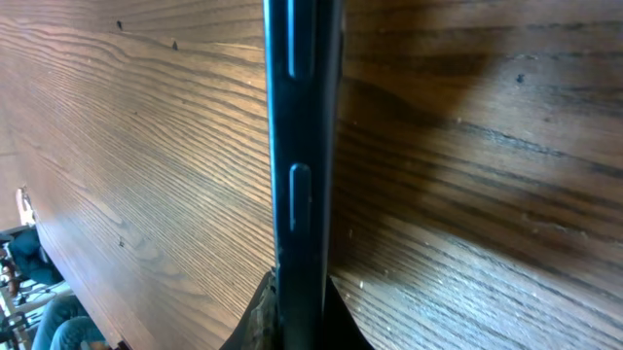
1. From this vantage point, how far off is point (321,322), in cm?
Close to 6.6 centimetres.
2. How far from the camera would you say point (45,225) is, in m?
That's 0.550 metres.
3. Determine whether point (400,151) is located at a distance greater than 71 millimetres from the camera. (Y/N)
Y.
